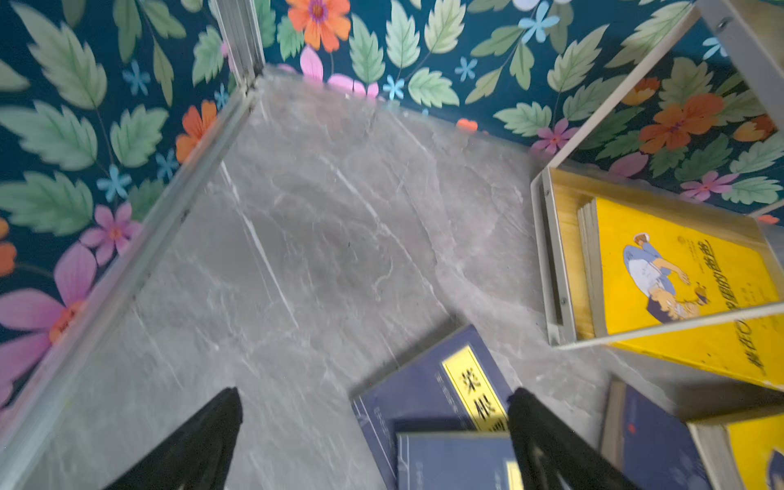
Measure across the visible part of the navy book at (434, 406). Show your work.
True size ≈ 12.9 cm
Opposite edges: (367, 442), (500, 371)
Apparent size = √((500 − 367)² + (442 − 371)²) = 151 px
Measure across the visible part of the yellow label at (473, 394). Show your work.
True size ≈ 2.9 cm
Opposite edges: (462, 401), (490, 385)
Apparent size = √((490 − 462)² + (401 − 385)²) = 32 px
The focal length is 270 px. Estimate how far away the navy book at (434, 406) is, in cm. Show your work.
Distance = focal length × true size / apparent size = 270 × 12.9 / 151 = 23.1 cm
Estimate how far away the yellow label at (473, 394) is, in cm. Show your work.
Distance = focal length × true size / apparent size = 270 × 2.9 / 32 = 24.5 cm
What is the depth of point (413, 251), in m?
0.31
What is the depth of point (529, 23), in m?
0.31
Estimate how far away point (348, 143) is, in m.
0.36
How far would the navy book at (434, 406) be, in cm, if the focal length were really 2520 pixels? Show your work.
Distance = focal length × true size / apparent size = 2520 × 12.9 / 151 = 215.3 cm
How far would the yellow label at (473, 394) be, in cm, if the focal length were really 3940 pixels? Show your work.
Distance = focal length × true size / apparent size = 3940 × 2.9 / 32 = 357.1 cm
